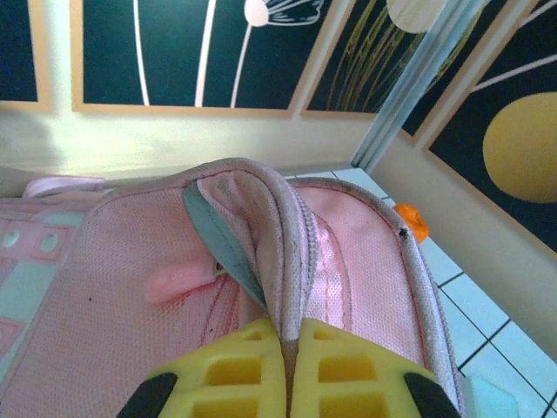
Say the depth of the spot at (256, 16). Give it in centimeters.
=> About 43.1 centimeters
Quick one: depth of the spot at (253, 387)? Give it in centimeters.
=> About 6.0 centimeters
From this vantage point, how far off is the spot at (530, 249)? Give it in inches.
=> About 23.0 inches
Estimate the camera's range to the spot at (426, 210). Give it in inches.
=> About 28.2 inches
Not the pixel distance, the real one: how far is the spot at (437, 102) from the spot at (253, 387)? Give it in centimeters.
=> About 73.5 centimeters
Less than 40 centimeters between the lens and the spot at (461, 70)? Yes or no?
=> No
